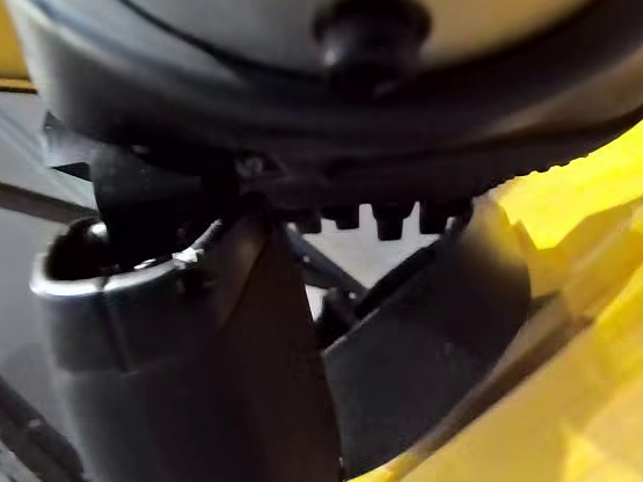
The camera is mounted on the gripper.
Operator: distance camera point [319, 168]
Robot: about 65 mm
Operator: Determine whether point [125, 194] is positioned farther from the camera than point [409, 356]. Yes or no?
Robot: no
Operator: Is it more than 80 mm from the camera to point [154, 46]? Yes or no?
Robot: no
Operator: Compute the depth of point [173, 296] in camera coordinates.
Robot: about 51 mm
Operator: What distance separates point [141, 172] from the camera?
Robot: about 63 mm
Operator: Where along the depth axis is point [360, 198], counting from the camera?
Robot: about 74 mm
